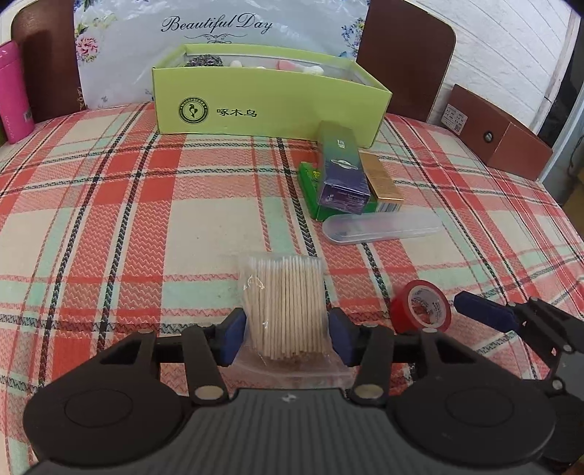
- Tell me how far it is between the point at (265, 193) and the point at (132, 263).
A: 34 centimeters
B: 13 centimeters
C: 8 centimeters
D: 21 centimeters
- B
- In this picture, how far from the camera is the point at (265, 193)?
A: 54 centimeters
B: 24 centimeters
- B
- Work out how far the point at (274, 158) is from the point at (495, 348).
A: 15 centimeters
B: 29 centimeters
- B
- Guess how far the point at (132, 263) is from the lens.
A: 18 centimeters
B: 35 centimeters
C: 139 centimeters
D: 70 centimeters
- A
